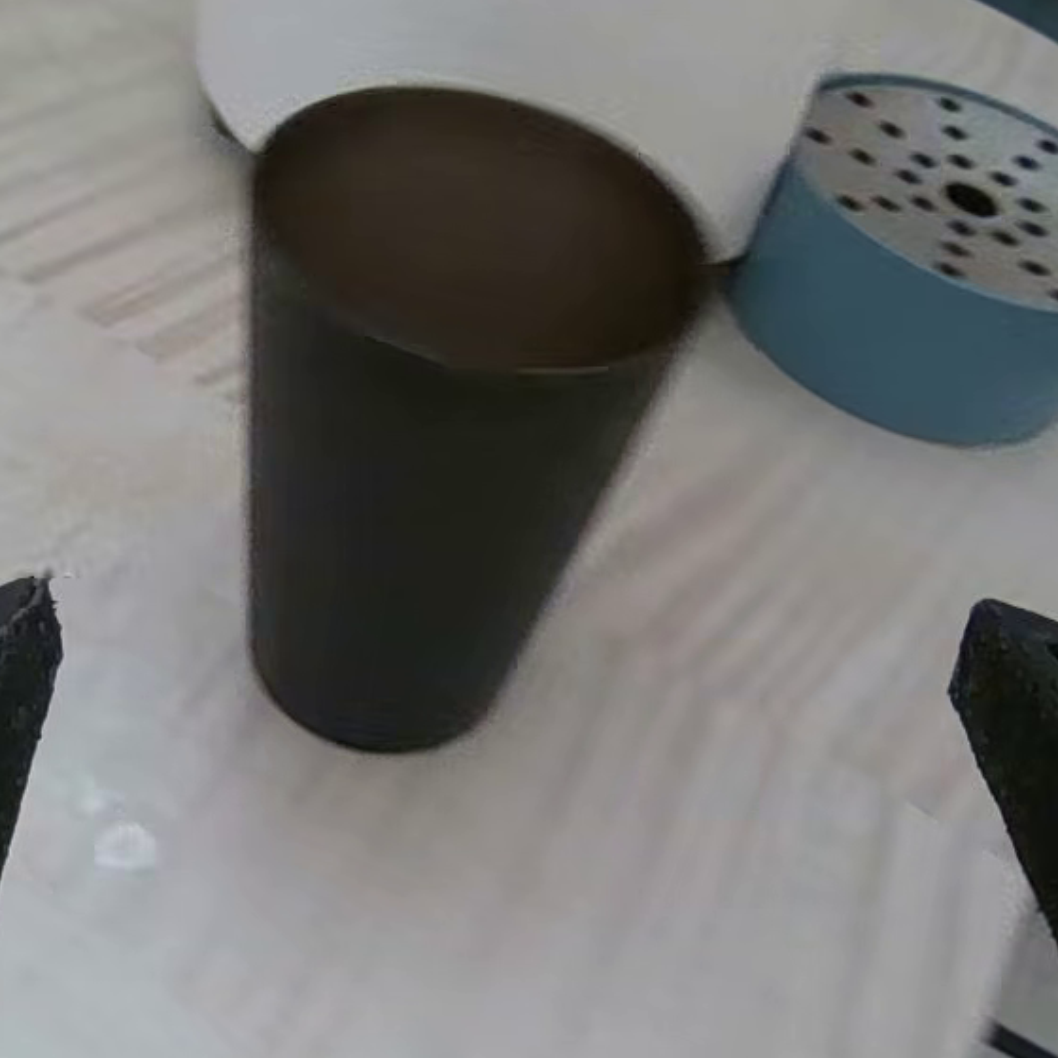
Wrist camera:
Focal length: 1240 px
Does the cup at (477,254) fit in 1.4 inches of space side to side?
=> No.
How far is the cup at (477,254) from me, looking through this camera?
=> 23.6 centimeters.
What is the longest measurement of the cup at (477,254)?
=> 12.6 centimeters.
